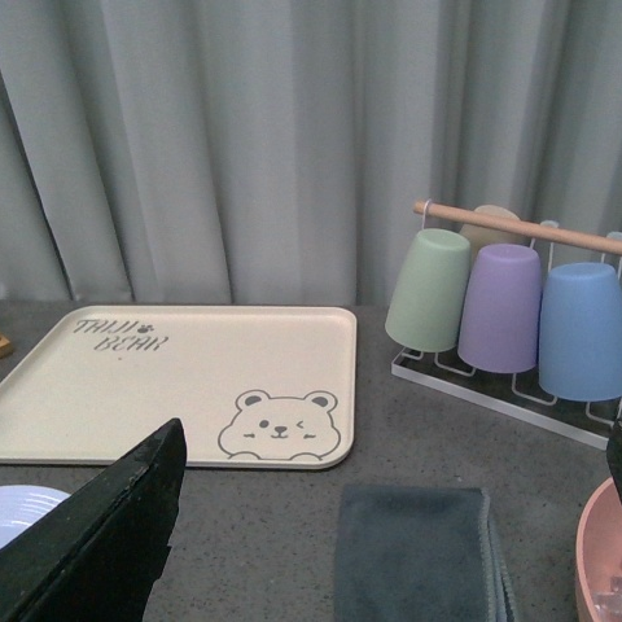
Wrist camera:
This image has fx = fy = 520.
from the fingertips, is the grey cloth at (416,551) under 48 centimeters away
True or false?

true

